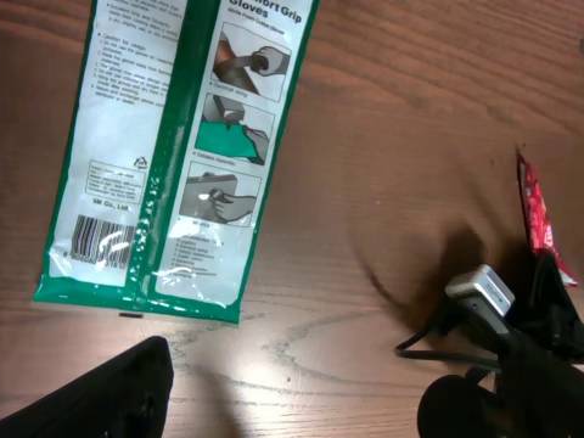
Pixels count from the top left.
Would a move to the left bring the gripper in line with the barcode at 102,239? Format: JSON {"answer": true}
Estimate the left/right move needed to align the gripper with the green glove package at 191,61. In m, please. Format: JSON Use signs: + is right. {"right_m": -0.094}
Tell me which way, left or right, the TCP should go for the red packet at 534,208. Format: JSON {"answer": "right"}
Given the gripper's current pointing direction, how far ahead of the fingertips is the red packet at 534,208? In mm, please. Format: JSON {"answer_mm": 271}
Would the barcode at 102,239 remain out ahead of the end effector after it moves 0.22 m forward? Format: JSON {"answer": false}
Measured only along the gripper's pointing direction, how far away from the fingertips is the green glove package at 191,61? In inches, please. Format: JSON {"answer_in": 8.3}
